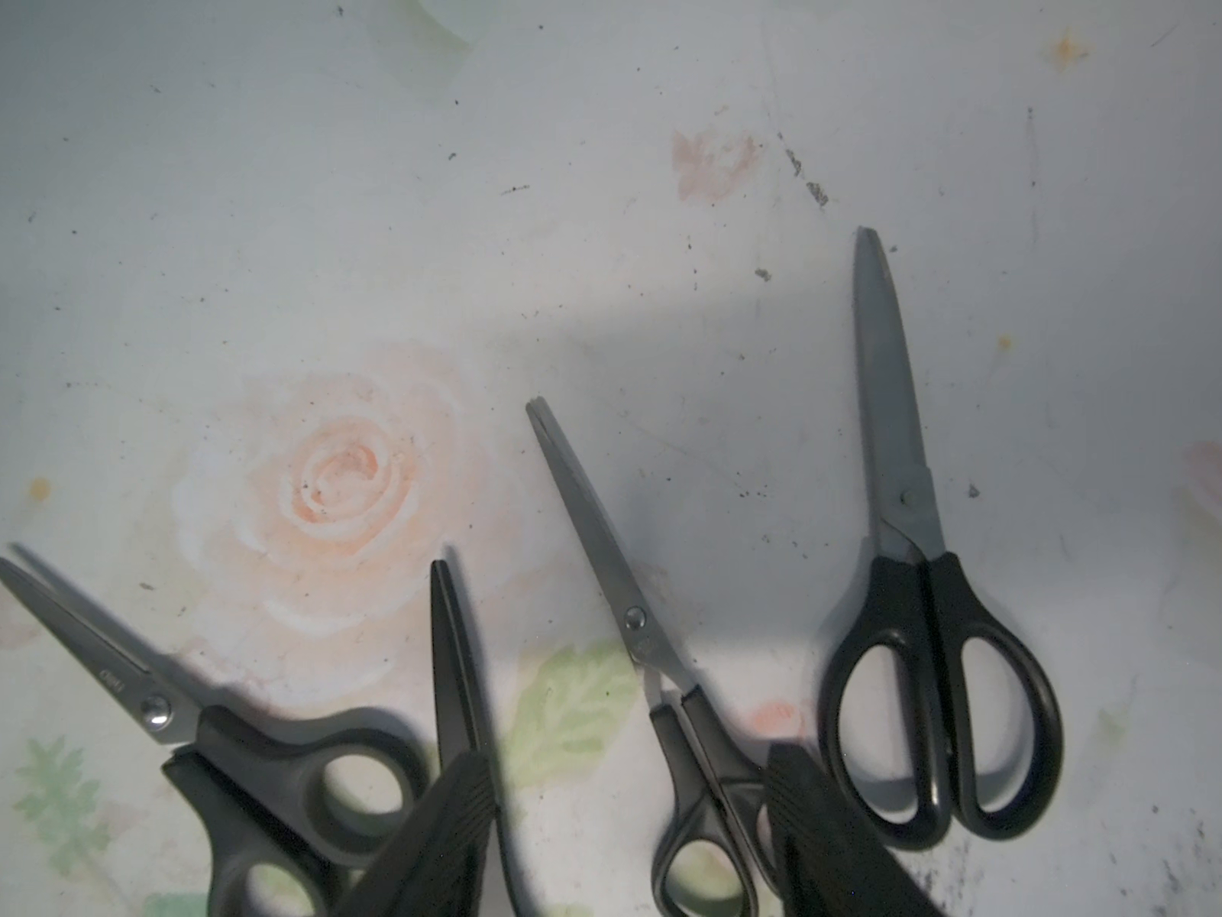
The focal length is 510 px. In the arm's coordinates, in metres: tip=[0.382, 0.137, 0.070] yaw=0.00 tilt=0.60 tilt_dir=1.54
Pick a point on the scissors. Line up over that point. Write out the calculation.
Scissors: pixel (926, 616)
Spot straight below the gripper: (611, 682)
Gap right in the image ≈ 0.094 m
Gap up in the image ≈ 0.019 m
Image right, in the arm's axes = (cos(yaw), sin(yaw)) = (cos(0.00), sin(0.00)) = (1.000, 0.000)
Image up, in the arm's axes = (-sin(yaw), cos(yaw)) = (0.000, 1.000)
Move = gap right * image right + gap up * image up = 0.094 * (1.000, 0.000) + 0.019 * (0.000, 1.000) = (0.094, 0.019) m
Target = tip + move = (0.382, 0.137) + (0.094, 0.019) = (0.476, 0.156) m
Length of the move = sqrt(0.094^2 + 0.019^2) = 0.096 m
Already lined up (within 0.02 m)? 0.096 >= 0.02, so no
